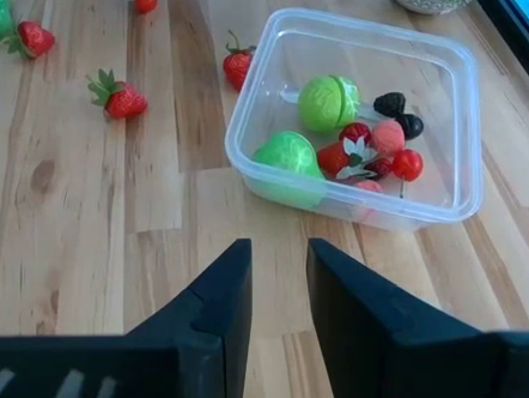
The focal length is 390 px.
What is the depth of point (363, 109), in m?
0.358
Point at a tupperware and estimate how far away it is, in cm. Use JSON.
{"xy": [316, 43], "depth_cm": 37.5}
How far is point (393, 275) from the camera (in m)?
0.285
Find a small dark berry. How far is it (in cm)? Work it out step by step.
Position in the image: (388, 103)
Edge pixels: (374, 104), (405, 104)
Apparent size = 405 - 374 = 31 px
True size ~ 2.6 cm
Distance = focal length * true size / apparent size = 390 * 2.6 / 31 = 32.7 cm
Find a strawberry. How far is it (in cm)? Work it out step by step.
Position in the image: (125, 103)
Edge pixels: (103, 106), (126, 83)
Apparent size = sqrt((126 - 103)**2 + (106 - 83)**2) = 33 px
True size ~ 2.8 cm
Distance = focal length * true size / apparent size = 390 * 2.8 / 33 = 33.1 cm
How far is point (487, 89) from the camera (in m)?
0.384
